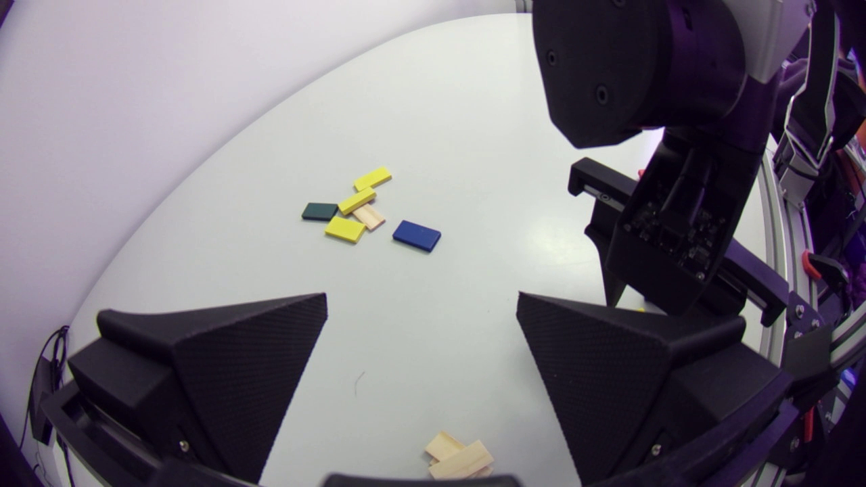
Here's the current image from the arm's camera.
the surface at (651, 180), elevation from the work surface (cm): 15.1
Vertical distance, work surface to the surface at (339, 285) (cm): 0.0
